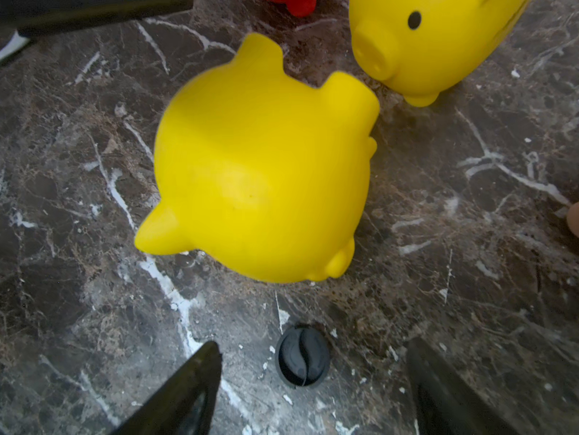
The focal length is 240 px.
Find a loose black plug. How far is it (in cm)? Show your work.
Location: (303, 355)
Opposite edges: (275, 355), (330, 355)
Size in pixels = 330 - 275 = 55 px
Real size ~ 3.7 cm
Depth = focal length * real size / size in pixels = 240 * 3.7 / 55 = 16.1 cm
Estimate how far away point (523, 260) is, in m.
0.165
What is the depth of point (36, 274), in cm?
20.1
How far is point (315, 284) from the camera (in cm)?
17.5
